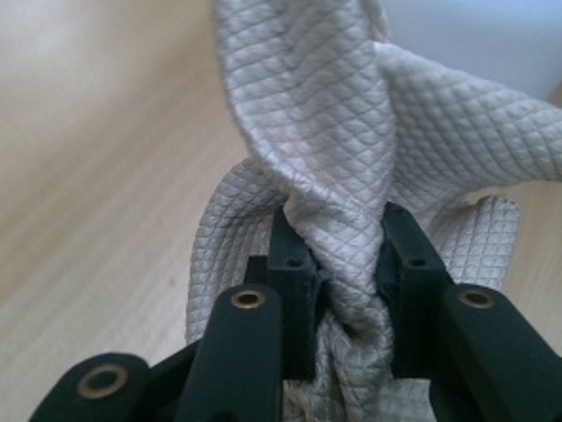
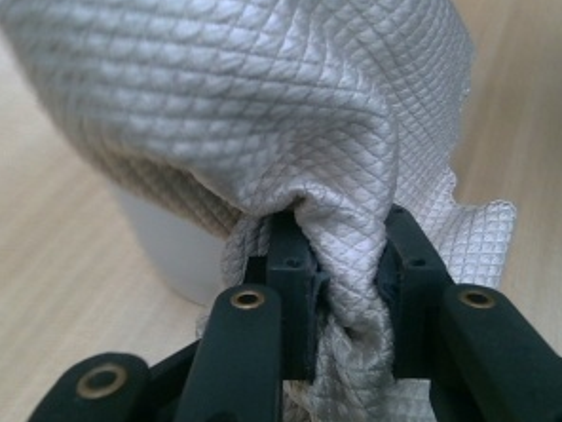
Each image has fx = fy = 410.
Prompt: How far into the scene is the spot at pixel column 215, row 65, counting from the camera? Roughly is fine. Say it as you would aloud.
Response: Seven centimetres

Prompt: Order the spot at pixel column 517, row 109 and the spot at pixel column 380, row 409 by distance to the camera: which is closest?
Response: The spot at pixel column 380, row 409

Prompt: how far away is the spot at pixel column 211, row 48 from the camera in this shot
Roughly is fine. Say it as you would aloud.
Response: Seven centimetres

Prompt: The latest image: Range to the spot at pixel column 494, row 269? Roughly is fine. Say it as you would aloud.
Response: Eleven centimetres

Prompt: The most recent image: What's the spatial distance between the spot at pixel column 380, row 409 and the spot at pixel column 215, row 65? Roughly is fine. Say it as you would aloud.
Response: Eight centimetres

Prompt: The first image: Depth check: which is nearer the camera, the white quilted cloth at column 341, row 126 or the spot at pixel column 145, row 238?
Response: The white quilted cloth at column 341, row 126

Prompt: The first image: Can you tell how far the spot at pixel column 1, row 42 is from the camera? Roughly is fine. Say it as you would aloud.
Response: Twenty-one centimetres

